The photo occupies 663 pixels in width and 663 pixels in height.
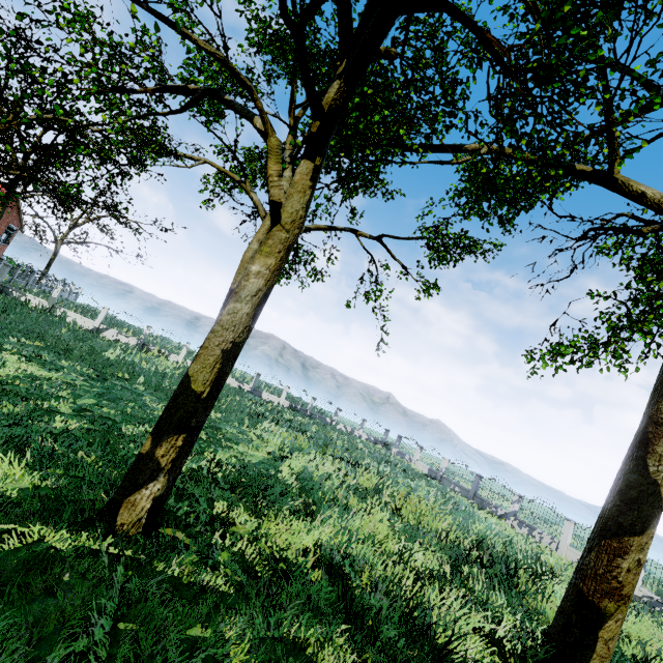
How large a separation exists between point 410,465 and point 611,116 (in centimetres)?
2579

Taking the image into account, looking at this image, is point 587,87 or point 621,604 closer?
point 621,604

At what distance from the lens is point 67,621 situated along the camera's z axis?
339 cm

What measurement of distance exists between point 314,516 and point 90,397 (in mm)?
7998

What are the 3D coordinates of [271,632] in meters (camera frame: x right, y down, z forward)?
(-0.79, 4.00, 4.41)

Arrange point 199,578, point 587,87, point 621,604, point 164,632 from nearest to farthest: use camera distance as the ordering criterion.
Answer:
1. point 164,632
2. point 199,578
3. point 621,604
4. point 587,87

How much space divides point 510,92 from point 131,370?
1809 centimetres

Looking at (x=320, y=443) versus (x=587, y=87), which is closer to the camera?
(x=587, y=87)

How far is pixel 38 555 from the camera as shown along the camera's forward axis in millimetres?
3986

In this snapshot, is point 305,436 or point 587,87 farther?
point 305,436

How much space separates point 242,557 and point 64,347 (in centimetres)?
1488

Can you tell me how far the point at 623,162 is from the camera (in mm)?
8148

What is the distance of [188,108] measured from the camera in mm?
9430

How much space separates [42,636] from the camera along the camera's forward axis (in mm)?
3164

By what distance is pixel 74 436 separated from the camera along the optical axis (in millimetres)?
7336

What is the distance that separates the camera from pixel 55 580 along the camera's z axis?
3.80 m

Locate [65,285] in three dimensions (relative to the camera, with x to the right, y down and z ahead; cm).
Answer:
(-3447, -598, 4300)

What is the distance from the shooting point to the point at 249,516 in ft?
24.3

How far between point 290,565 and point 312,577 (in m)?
0.51

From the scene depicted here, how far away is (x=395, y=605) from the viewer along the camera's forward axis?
233 inches

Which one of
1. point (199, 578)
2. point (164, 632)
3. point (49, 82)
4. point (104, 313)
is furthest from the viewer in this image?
point (104, 313)

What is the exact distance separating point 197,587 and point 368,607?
306 cm

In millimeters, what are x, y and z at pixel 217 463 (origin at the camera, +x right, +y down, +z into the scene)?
(-3372, 3891, 9766)
